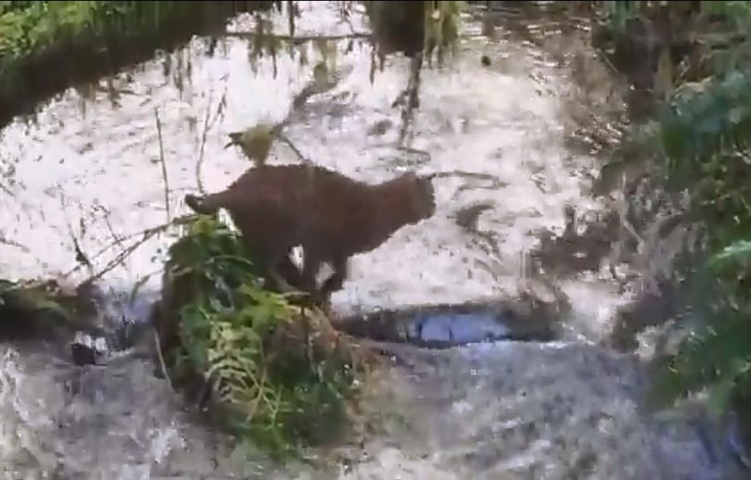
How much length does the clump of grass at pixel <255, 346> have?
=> 0.7 m
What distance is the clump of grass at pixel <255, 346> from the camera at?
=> 4.9 m
